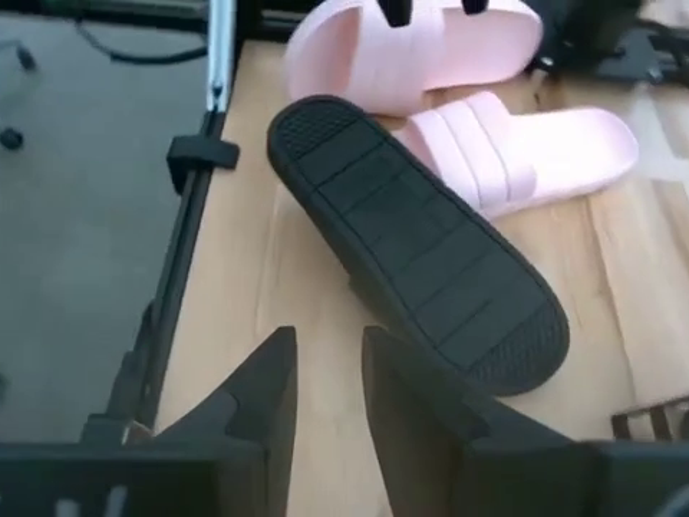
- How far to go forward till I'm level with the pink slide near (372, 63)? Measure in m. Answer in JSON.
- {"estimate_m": 0.338}
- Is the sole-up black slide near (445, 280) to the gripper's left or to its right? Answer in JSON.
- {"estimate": "right"}
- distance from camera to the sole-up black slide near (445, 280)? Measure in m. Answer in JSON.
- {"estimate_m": 0.302}
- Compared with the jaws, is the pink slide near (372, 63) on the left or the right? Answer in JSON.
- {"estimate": "right"}
